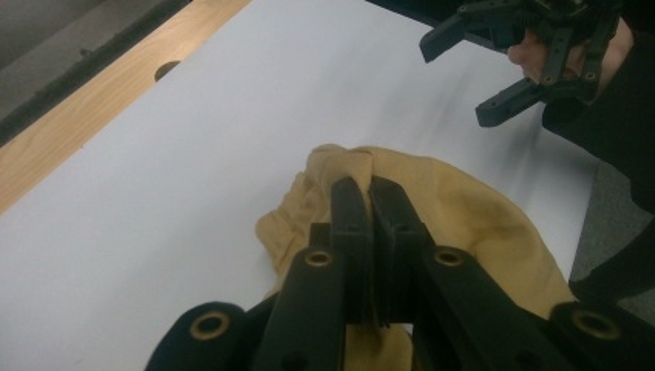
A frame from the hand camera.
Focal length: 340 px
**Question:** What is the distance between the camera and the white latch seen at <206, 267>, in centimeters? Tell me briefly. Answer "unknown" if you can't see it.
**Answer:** unknown

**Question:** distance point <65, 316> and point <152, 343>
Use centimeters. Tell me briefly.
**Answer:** Approximately 8.2 cm.

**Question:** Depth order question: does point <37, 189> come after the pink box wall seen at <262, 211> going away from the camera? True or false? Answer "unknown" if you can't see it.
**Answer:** unknown

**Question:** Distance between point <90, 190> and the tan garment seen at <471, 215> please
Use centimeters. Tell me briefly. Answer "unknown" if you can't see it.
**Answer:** It comes to 36.4 cm.

